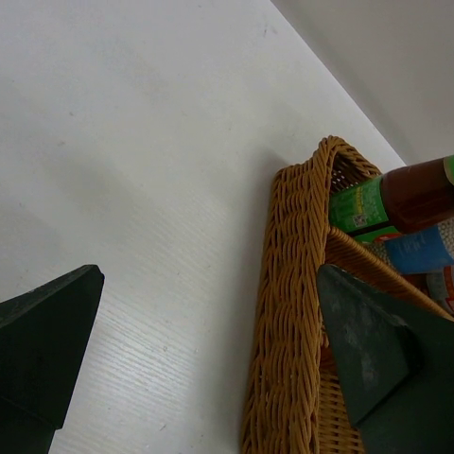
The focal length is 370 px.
Q: teleop check: sideways distance from claw to the brown wicker divided tray near <294, 413>?
Options: left 0.049 meters | right 0.049 meters
A: right 0.049 meters
Q: What's the approach distance from the fingertips to the sauce bottle near <410, 199>?
Options: 0.153 meters | 0.107 meters
A: 0.107 meters
Q: gripper to the sauce bottle near <410, 199>: go left or go right?
Options: right | left
A: right
